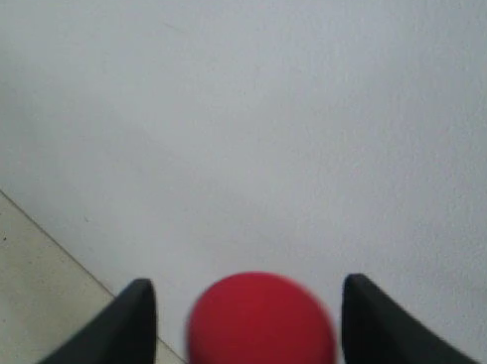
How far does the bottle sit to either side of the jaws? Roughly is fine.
left: 2 mm
